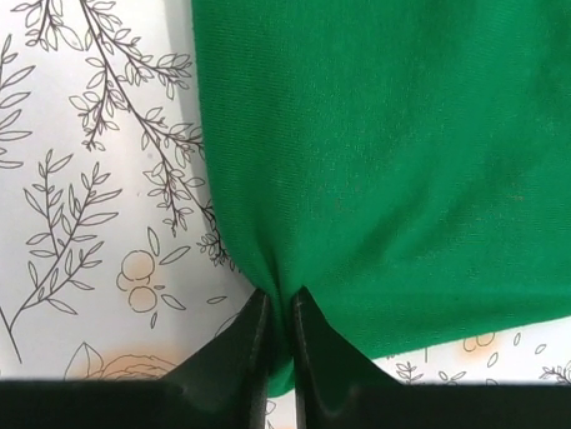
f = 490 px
1. What depth would a depth sensor at the camera report for the surface at (x=61, y=121)? Use cm.
The depth of the surface at (x=61, y=121) is 13 cm.
2. Not the pixel distance, the real one: how far is the surface at (x=476, y=283) from the surface at (x=316, y=173)? Use cm.
The surface at (x=476, y=283) and the surface at (x=316, y=173) are 7 cm apart.
3. Let me know the depth of the surface at (x=220, y=282). Use cm.
The estimated depth of the surface at (x=220, y=282) from the camera is 15 cm.
4. What's the z-distance of the surface at (x=219, y=239) from the camera? Use cm.
In camera coordinates, the surface at (x=219, y=239) has a depth of 14 cm.
5. quick q: the surface at (x=476, y=283) farther from cam than the surface at (x=74, y=119)? (yes/no)
Yes.
6. Tell me how far into the scene the surface at (x=33, y=128) sits, measured from the camera. Use cm.
From the viewpoint of this photo, the surface at (x=33, y=128) is 12 cm away.
7. What's the camera's distance to the surface at (x=316, y=173)? Use cm.
Relative to the camera, the surface at (x=316, y=173) sits at a depth of 13 cm.
8. I'm wondering how far the surface at (x=74, y=119) is from the surface at (x=33, y=128). Use cm.
The surface at (x=33, y=128) and the surface at (x=74, y=119) are 1 cm apart.
